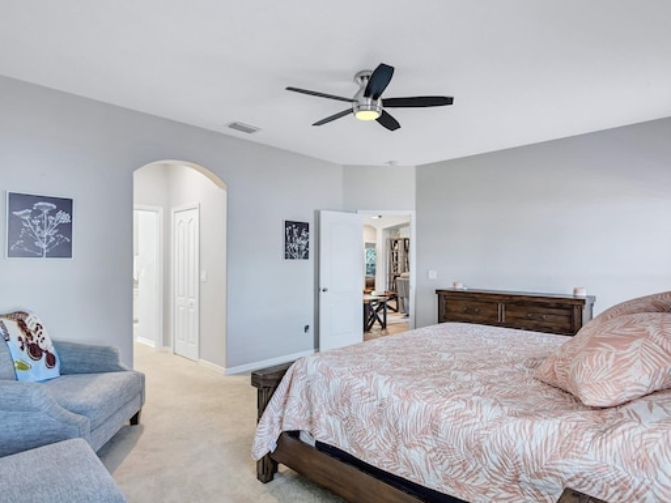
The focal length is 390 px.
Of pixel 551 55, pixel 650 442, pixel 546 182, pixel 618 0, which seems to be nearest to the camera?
pixel 650 442

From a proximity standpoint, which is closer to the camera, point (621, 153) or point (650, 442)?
point (650, 442)

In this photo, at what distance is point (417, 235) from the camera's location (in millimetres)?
5599

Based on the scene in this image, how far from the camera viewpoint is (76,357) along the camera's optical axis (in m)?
2.98

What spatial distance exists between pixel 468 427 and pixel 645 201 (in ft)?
11.9

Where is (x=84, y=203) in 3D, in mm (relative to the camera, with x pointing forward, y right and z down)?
(3440, -2123, -408)

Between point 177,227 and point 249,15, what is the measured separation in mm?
3766

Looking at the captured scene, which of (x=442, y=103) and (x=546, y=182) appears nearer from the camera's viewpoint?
(x=442, y=103)

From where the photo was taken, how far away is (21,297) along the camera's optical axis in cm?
309

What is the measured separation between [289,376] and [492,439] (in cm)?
115

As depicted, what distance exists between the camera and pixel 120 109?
3672 mm

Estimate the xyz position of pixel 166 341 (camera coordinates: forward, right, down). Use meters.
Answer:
(5.61, -2.36, 1.27)

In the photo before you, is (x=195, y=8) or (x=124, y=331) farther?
(x=124, y=331)

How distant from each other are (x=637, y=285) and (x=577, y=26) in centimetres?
279

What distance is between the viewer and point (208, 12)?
2193 mm

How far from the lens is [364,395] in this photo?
5.99ft

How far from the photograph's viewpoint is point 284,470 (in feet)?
7.96

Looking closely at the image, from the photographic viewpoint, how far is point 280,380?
2274mm

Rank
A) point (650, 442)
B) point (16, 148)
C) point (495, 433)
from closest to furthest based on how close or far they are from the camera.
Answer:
1. point (650, 442)
2. point (495, 433)
3. point (16, 148)

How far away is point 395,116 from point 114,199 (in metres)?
2.67

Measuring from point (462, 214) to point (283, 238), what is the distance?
2.37 meters

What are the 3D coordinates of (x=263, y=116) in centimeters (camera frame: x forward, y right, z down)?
(381, -68, -128)

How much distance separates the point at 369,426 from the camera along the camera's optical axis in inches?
70.0
